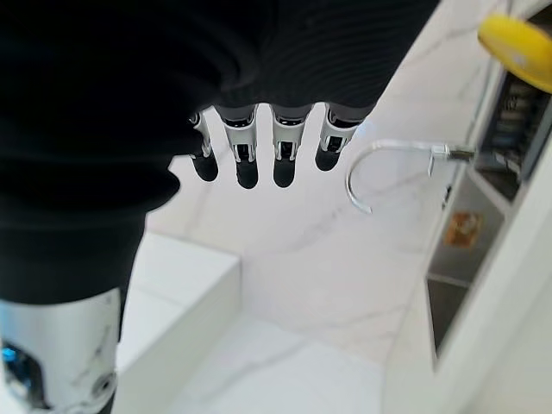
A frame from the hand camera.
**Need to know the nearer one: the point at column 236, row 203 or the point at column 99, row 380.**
The point at column 99, row 380

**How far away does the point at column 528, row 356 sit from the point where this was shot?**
41.0 cm

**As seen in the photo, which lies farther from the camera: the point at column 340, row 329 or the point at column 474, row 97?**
The point at column 340, row 329

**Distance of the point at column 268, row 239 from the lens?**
118.9 cm

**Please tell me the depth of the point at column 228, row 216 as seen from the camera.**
122.8 cm

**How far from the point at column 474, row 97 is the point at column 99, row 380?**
98.2 cm

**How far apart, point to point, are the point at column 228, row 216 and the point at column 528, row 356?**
102.4 cm

